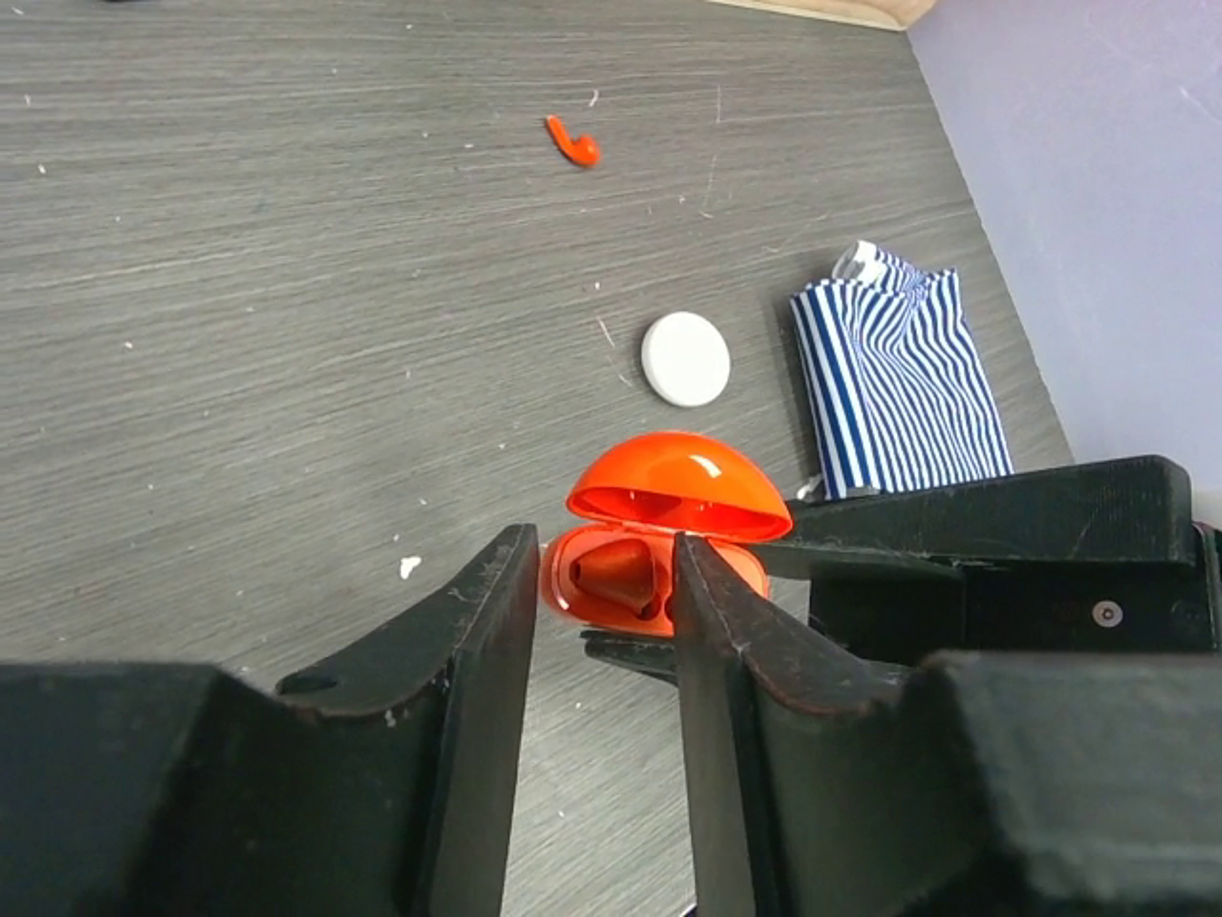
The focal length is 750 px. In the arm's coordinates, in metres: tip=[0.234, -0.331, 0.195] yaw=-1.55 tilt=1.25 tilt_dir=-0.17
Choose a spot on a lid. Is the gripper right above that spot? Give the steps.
Lid: pixel (680, 482)
Where the gripper would land: (376, 619)
Error right in the image ~ 0.008 m
Error up in the image ~ 0.011 m
Image right, in the arm's axes = (cos(yaw), sin(yaw)) = (cos(-1.55), sin(-1.55)) = (0.021, -1.000)
Image up, in the arm's axes = (-sin(yaw), cos(yaw)) = (1.000, 0.021)
Move = error right * image right + error up * image up = 0.008 * (0.021, -1.000) + 0.011 * (1.000, 0.021) = (0.011, -0.008) m
Goal = tip + move = (0.234, -0.331) + (0.011, -0.008) = (0.245, -0.339) m
Length of the move = sqrt(0.011**2 + (-0.008)**2) = 0.014 m
Lined up (within 0.02 m)? 0.014 < 0.02, so yes
